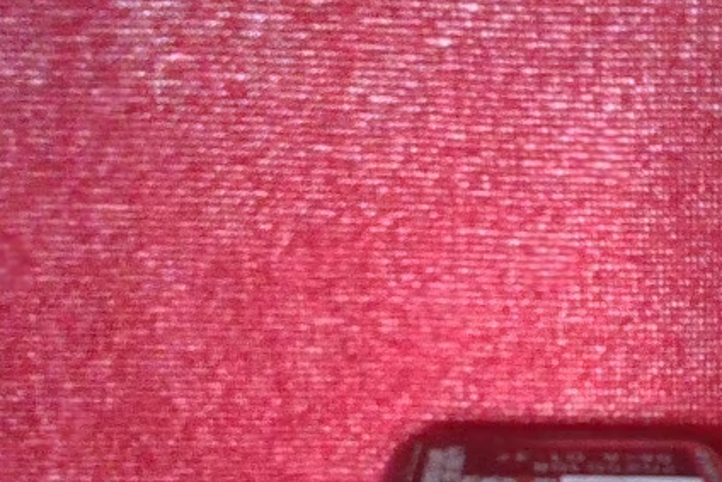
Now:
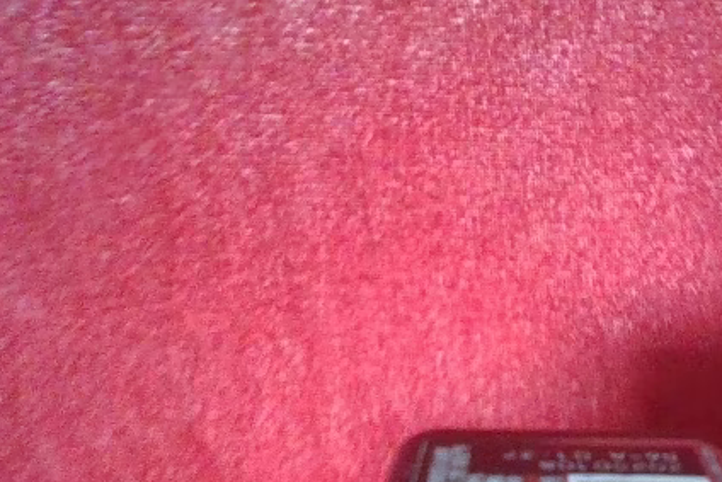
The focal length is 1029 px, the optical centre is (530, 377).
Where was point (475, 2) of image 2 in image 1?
[471, 10]
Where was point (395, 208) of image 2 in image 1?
[330, 363]
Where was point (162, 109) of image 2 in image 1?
out of view
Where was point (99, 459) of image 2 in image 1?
out of view
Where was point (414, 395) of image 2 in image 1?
out of view
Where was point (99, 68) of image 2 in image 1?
out of view
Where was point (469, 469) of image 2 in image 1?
moved
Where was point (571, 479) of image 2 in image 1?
moved
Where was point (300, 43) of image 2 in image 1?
[154, 82]
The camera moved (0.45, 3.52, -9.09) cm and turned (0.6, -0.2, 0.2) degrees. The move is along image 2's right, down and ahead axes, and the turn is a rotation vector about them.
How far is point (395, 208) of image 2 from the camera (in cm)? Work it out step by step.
Same point in image 1: (330, 363)
Lens distortion: small
Corrected for the turn = (330, 363) rotated by (-0.6, 0.2, -0.2) degrees = (334, 374)
Parallax in y = 374 - 208 = 166 px
Pixels from centre = 374 - 377 = -3 px
Depth = (focal length * move down - pixels from centre * move ahead) / parallax = (1029 * 3.52 - (-3) * (-9.09)) / 166 = (3622.08 - 27.27) / 166 = 3594.81 / 166 = 21.7 cm
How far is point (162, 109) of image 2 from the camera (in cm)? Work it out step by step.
Same point in image 1: out of view, so can't triangulate
Estimated depth: about 21.0 cm
